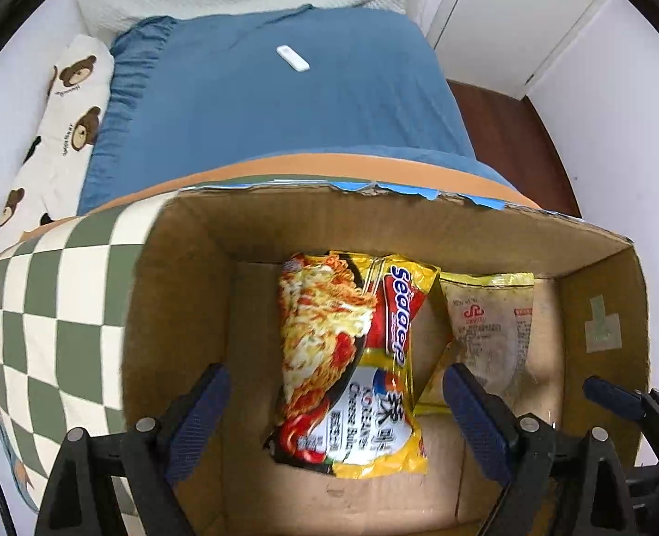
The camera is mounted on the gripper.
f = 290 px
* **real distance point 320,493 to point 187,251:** 19.9 centimetres
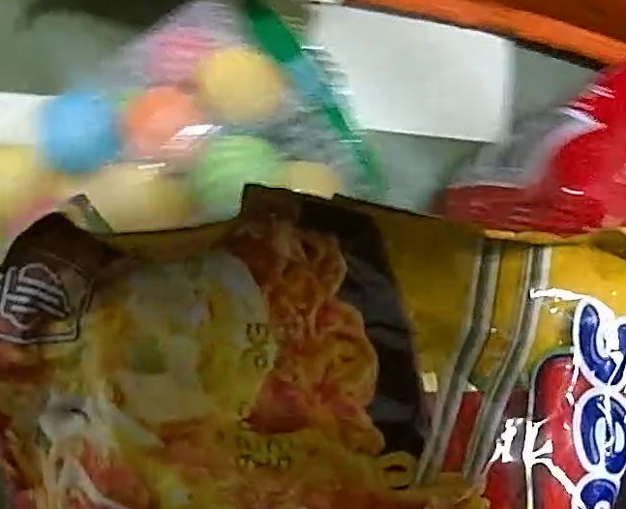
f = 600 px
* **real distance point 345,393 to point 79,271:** 3.4 centimetres
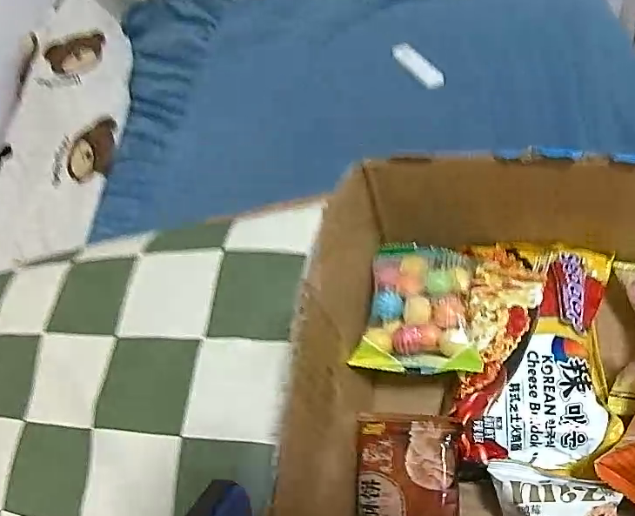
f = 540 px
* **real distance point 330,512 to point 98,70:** 120.2 centimetres
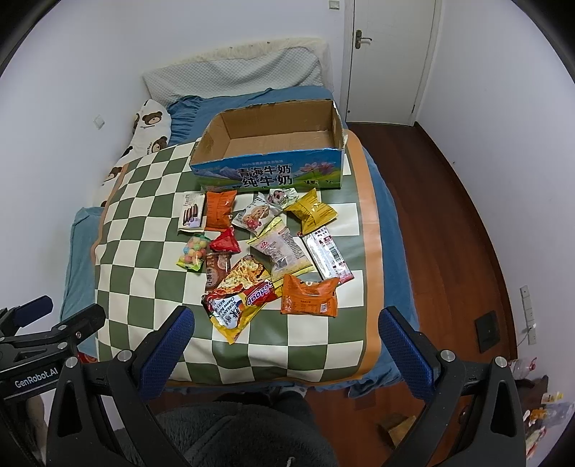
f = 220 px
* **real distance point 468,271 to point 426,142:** 145.4 centimetres
